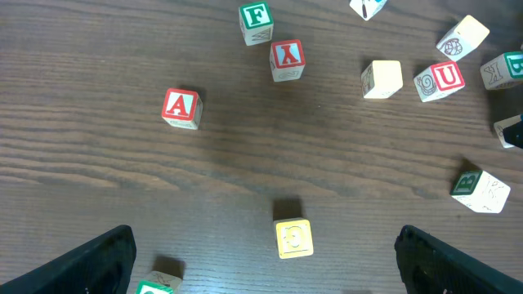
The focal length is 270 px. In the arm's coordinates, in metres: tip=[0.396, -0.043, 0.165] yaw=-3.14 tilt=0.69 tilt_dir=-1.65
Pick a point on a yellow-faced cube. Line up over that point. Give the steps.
Yellow-faced cube: at (292, 229)
Spot straight below the gripper: (250, 221)
Offset right in the image: about 0.037 m
Offset up in the image: about -0.005 m
Image right, in the arm's axes = (cos(yaw), sin(yaw)) = (cos(-3.14), sin(-3.14)) = (-1.000, -0.002)
Image up, in the arm's axes = (-sin(yaw), cos(yaw)) = (0.002, -1.000)
Move = offset right * image right + offset up * image up = 0.037 * (-1.000, -0.002) + (-0.005) * (0.002, -1.000) = (-0.037, 0.005) m
Target = tip + move = (0.396, -0.043) + (-0.037, 0.005) = (0.359, -0.038) m
Length of the move = sqrt((-0.037)^2 + 0.005^2) = 0.037 m
Lined up already (within 0.02 m)? 0.037 >= 0.02, so no
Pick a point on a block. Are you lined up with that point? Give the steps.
Block: at (466, 36)
Spot straight below the gripper: (250, 221)
Offset right in the image: about 0.226 m
Offset up in the image: about 0.194 m
Image right, in the arm's axes = (cos(yaw), sin(yaw)) = (cos(-3.14), sin(-3.14)) = (-1.000, -0.002)
Image up, in the arm's axes = (-sin(yaw), cos(yaw)) = (0.002, -1.000)
Move = offset right * image right + offset up * image up = 0.226 * (-1.000, -0.002) + 0.194 * (0.002, -1.000) = (-0.226, -0.194) m
Target = tip + move = (0.396, -0.043) + (-0.226, -0.194) = (0.170, -0.237) m
Length of the move = sqrt((-0.226)^2 + (-0.194)^2) = 0.298 m
Lined up (within 0.02 m)? 0.298 >= 0.02, so no
